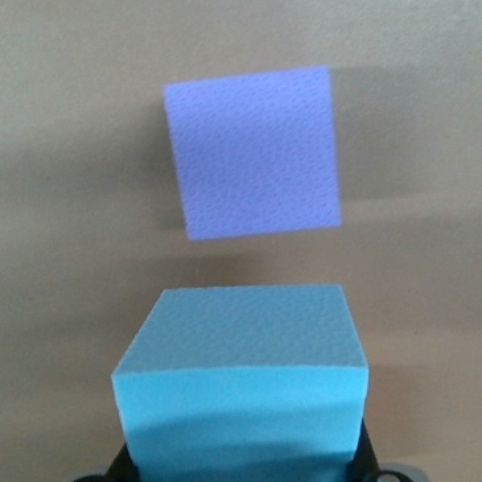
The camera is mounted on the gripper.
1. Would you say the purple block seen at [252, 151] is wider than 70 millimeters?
nope
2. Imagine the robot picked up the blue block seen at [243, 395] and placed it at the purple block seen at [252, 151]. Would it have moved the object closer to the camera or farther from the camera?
farther
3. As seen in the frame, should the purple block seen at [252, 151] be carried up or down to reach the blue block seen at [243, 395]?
down
